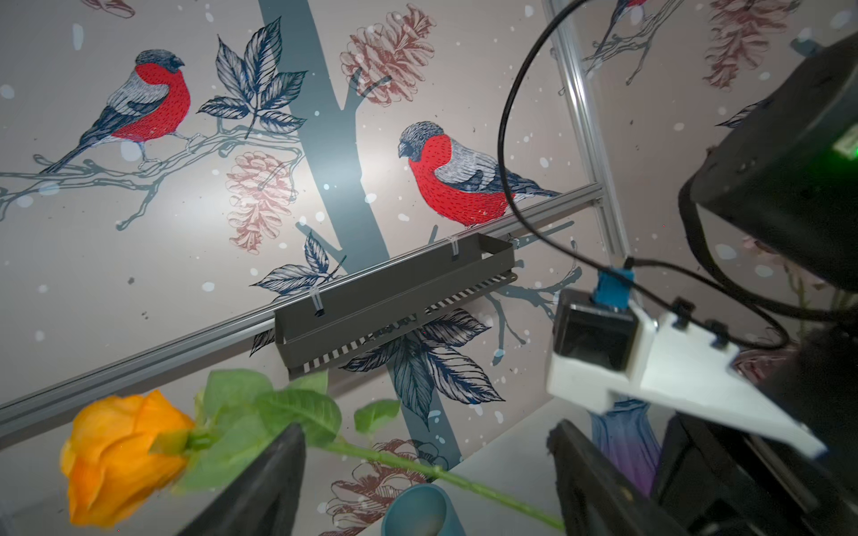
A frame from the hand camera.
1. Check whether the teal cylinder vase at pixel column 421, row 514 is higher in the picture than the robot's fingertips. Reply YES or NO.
NO
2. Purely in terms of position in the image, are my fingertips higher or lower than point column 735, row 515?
higher
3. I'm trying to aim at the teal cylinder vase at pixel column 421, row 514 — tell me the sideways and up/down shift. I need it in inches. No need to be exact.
0 inches left and 11 inches down
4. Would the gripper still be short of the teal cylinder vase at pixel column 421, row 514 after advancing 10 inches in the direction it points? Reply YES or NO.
NO
